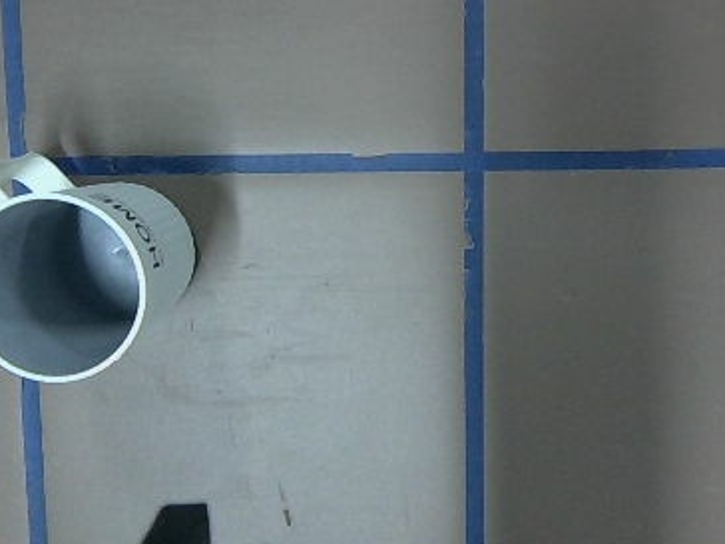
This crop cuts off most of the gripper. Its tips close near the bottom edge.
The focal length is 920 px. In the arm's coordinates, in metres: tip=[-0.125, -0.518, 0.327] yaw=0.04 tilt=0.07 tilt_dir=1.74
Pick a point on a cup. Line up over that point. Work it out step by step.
Cup: pixel (70, 270)
Spot straight below the gripper: (448, 273)
Error right in the image ≈ -0.202 m
Error up in the image ≈ 0.006 m
Image right, in the arm's axes = (cos(yaw), sin(yaw)) = (cos(0.04), sin(0.04)) = (0.999, 0.040)
Image up, in the arm's axes = (-sin(yaw), cos(yaw)) = (-0.040, 0.999)
Move = error right × image right + error up × image up = -0.202 × (0.999, 0.040) + 0.006 × (-0.040, 0.999) = (-0.202, -0.002) m
Target = tip + move = (-0.125, -0.518) + (-0.202, -0.002) = (-0.327, -0.520) m
Length of the move = √((-0.202)² + (-0.002)²) = 0.202 m
Already lined up (within 0.02 m)? 0.202 ≥ 0.02, so no
